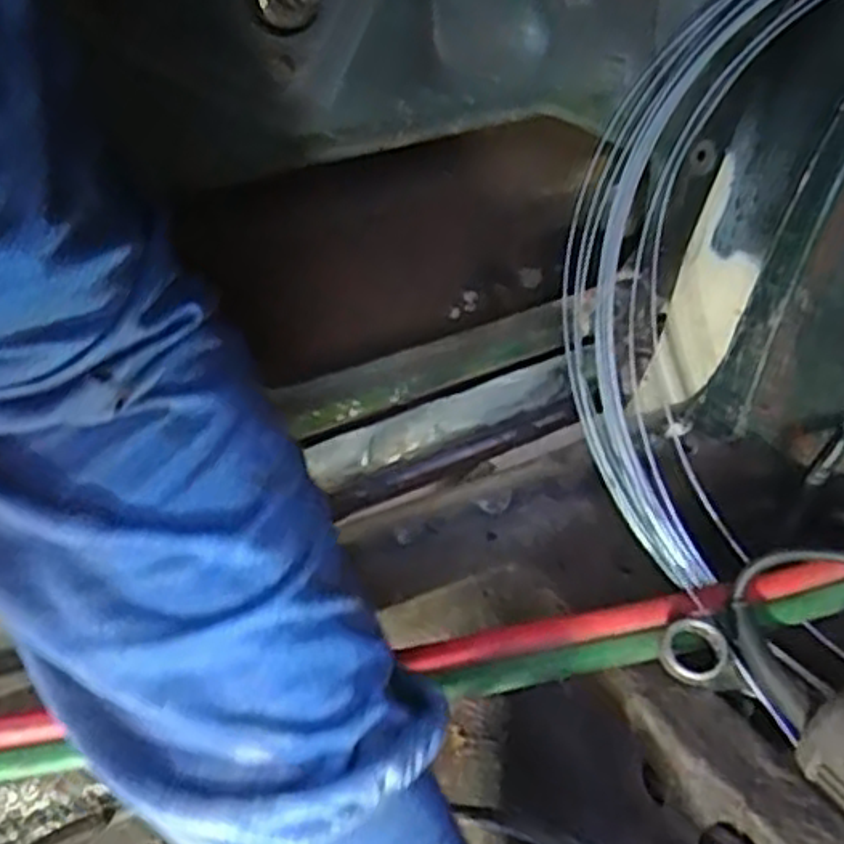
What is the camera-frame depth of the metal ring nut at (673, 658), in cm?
41.6
